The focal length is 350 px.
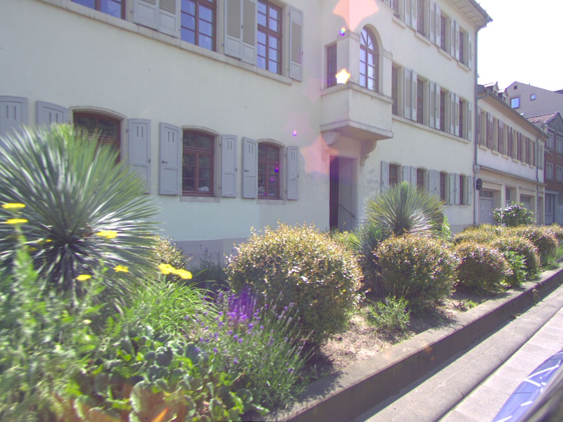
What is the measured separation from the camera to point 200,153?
8.03 m

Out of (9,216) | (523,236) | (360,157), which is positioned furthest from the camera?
(360,157)

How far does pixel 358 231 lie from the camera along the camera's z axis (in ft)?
19.7

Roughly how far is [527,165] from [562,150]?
52.6 feet

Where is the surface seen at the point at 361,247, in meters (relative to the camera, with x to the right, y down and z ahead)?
(1.19, 0.52, 5.34)

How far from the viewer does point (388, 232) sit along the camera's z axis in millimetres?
5431

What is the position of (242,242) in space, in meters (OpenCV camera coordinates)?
(-0.97, 0.75, 8.61)

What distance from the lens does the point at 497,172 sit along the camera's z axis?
21.6 meters

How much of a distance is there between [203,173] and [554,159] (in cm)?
4091

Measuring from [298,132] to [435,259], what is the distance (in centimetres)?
479

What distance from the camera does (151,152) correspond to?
277 inches

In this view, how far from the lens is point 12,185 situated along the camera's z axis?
6.71 ft

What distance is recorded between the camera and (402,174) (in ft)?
46.2

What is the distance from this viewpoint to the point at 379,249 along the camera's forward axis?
473cm

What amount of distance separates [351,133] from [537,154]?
2601 cm

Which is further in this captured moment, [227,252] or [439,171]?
[439,171]

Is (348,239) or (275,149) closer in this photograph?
(348,239)

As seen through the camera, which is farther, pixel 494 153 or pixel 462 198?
pixel 494 153

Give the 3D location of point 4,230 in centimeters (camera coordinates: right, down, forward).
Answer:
(-168, 12, 199)

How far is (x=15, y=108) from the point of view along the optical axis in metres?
5.39

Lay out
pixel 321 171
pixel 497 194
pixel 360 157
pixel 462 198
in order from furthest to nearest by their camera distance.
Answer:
pixel 497 194 > pixel 462 198 > pixel 360 157 > pixel 321 171

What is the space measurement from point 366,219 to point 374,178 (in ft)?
24.3

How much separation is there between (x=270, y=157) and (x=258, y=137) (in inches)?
28.6
